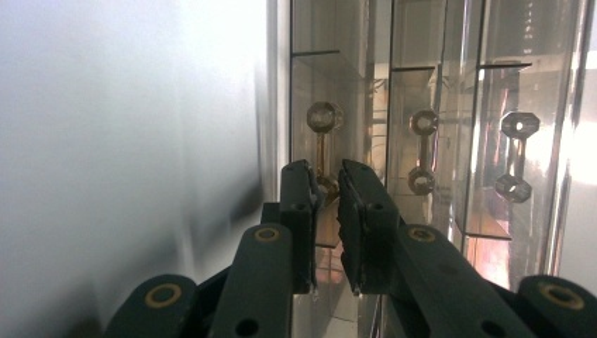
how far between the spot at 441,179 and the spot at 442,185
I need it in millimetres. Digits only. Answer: 2
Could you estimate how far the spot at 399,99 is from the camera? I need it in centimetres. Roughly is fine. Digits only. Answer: 12
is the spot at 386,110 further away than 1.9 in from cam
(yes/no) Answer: Yes
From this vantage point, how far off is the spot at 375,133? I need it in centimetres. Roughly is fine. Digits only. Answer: 12
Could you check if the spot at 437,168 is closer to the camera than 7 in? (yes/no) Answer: Yes
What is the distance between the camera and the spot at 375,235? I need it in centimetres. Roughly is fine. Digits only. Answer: 7
